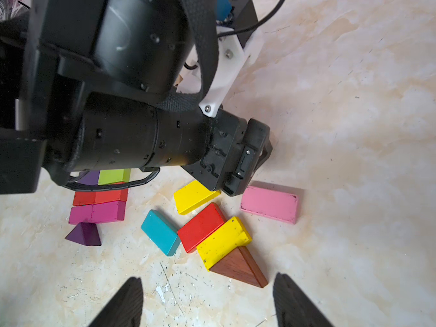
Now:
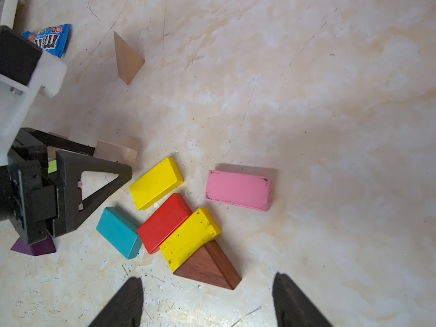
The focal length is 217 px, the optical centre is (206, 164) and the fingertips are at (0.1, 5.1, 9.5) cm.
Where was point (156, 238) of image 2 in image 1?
[194, 239]
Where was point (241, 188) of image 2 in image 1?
[272, 202]
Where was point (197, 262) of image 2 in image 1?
[231, 261]
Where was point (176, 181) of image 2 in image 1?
[214, 192]
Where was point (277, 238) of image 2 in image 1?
[303, 250]
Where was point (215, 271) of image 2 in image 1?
[246, 270]
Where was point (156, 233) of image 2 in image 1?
[194, 235]
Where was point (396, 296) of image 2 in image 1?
[412, 311]
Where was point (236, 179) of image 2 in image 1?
[268, 194]
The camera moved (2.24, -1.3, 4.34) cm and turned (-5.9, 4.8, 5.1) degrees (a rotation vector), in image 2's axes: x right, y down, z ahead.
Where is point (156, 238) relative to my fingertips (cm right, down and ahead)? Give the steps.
Match in image 1: (194, 239)
Lens distortion: small
With the camera's turn undone = (194, 239) rotated by (5.9, -4.8, -5.1) degrees = (182, 217)
Disparity in x = 182 − 156 = 26 px
Pixels from centre = 182 − 206 = -24 px
Depth = (focal length × move right − pixels from centre × move ahead) / disparity = (217 × 2.24 − (-24) × 4.34) / 26 = (486.08 − (-104.16)) / 26 = 590.24 / 26 = 22.7 cm
Right of the camera ≈ -5.3 cm
Down from the camera ≈ 7.3 cm
Offset = (right, down, depth) − fingertips = (-5.3, 7.3, 22.7) − (0.1, 5.1, 9.5) = (-5.4, 2.2, 13.2) cm
Between the fingers? no
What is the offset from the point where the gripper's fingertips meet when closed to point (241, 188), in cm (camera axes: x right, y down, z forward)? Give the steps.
Match in image 1: (272, 202)
Lens distortion: small, but non-square pixels can throw off triangulation
Depth by eye ≈ 20.8 cm
Right of the camera ≈ 3.4 cm
Down from the camera ≈ 2.1 cm
Offset = (right, down, depth) − fingertips = (3.4, 2.1, 20.8) − (0.1, 5.1, 9.5) = (3.3, -3.0, 11.3) cm
Between the fingers? no
